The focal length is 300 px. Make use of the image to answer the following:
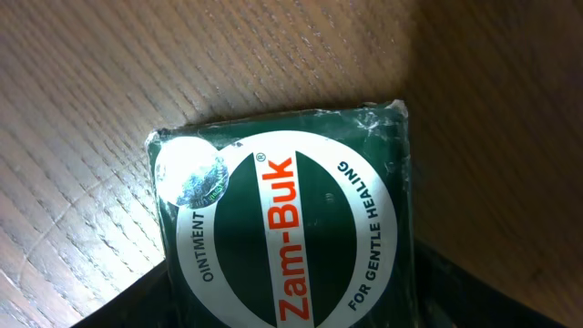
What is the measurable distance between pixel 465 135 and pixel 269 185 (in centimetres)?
6.7

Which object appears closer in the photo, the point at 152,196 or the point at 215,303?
the point at 215,303

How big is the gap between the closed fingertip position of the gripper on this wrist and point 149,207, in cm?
4.9

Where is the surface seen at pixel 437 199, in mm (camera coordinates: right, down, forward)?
(48, 12, 96)

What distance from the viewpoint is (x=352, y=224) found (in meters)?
0.069

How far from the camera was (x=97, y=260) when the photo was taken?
98 millimetres

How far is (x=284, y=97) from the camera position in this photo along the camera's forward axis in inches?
3.55

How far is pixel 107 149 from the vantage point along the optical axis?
9.2cm

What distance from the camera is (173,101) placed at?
0.090 m

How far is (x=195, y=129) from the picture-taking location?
0.222 ft

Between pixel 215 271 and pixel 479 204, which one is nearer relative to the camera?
pixel 215 271

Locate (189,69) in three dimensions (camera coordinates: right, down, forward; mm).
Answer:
(-30, -28, 88)

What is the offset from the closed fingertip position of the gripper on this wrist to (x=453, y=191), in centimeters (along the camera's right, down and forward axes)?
(5.4, -2.5, 0.1)

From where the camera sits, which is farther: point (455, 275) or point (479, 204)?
point (479, 204)

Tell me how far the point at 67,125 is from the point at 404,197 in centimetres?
10.0

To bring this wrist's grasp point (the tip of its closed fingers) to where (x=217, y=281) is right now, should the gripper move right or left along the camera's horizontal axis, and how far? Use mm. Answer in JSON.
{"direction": "left", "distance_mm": 17}

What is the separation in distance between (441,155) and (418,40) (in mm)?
36

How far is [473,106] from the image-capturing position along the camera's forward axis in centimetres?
9.1

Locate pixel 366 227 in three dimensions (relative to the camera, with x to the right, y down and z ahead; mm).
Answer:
(18, 15, 69)

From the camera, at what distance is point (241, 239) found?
0.071 m

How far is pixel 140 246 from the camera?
98 millimetres

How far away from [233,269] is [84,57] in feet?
0.250

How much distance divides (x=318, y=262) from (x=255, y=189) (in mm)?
23

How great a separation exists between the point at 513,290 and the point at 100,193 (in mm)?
143
